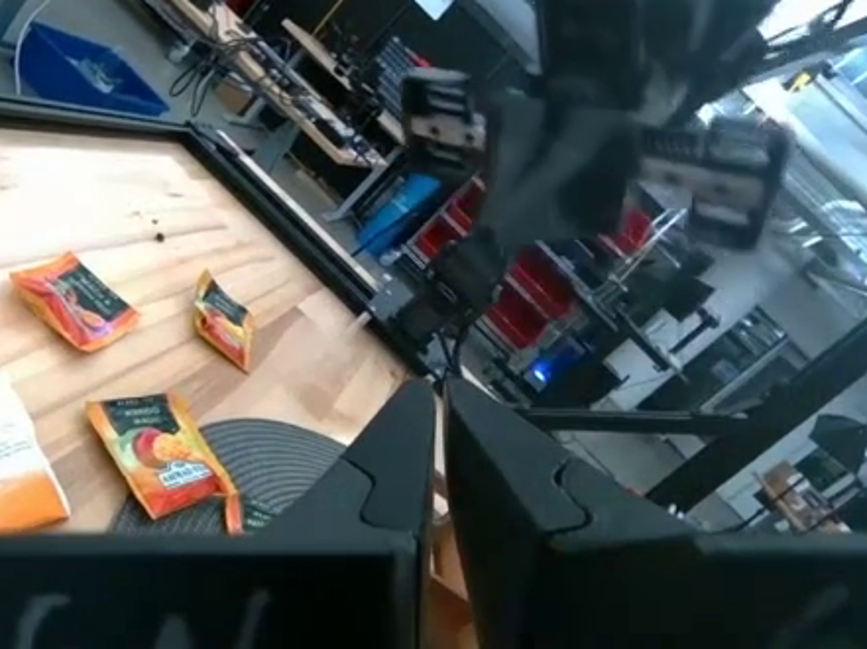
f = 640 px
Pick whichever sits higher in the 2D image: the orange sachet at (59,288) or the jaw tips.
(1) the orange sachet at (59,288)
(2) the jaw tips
(1) the orange sachet at (59,288)
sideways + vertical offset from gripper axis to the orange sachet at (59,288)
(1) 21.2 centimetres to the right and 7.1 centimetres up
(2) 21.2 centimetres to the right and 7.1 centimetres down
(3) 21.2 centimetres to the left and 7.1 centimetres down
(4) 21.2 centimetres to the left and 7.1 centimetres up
(3) 21.2 centimetres to the left and 7.1 centimetres down
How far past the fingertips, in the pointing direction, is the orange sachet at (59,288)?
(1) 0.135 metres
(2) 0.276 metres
(2) 0.276 metres
